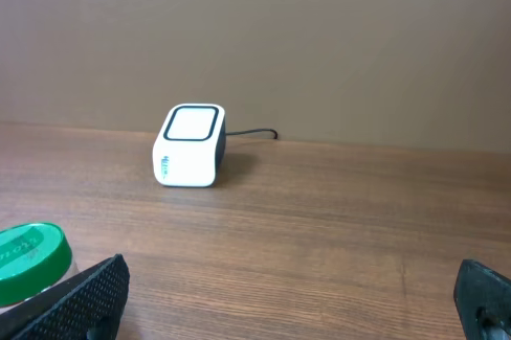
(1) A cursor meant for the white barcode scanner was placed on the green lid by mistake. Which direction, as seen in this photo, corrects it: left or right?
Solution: Right
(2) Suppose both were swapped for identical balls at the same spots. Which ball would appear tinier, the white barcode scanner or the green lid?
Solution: The white barcode scanner
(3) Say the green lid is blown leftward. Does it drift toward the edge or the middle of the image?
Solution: The edge
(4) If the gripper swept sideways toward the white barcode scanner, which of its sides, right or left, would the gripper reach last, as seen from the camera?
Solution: Left
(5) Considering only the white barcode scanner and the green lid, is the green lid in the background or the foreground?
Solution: The foreground
